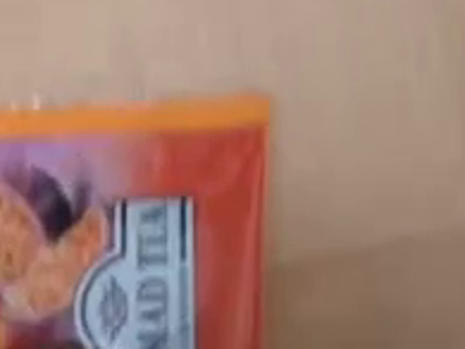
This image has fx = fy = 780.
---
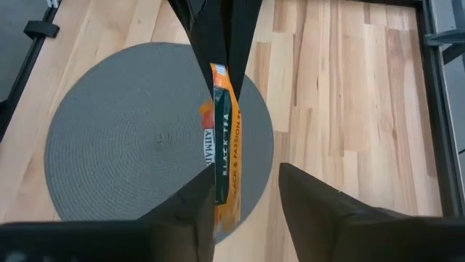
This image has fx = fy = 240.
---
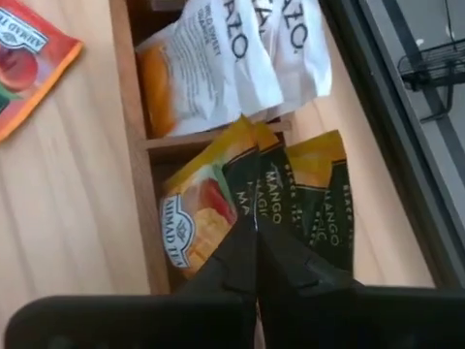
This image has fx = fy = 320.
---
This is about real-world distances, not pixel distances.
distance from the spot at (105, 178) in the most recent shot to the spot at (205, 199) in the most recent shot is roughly 7.4 cm
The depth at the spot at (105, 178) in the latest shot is 17.3 cm.
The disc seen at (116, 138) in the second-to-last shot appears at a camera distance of 38.8 cm.
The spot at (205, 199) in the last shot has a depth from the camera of 12.9 cm.
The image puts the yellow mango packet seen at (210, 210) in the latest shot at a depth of 12.8 cm.
